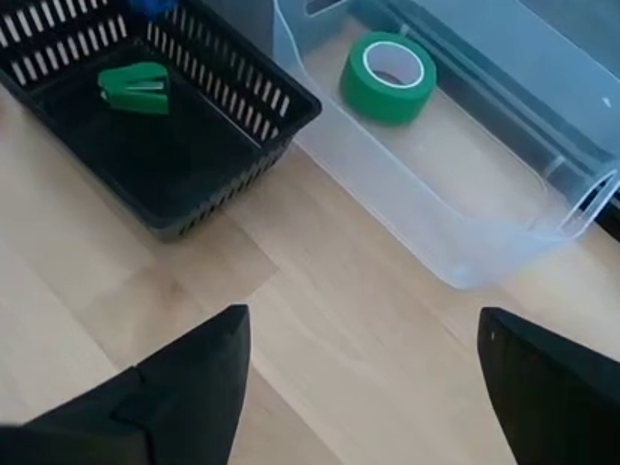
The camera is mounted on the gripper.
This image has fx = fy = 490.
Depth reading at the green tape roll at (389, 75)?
34.7 cm

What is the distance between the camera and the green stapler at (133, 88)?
28.9 cm

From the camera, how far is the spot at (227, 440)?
8.8 cm

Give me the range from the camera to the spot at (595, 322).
29.4 cm

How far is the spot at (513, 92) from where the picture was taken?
33.3 cm

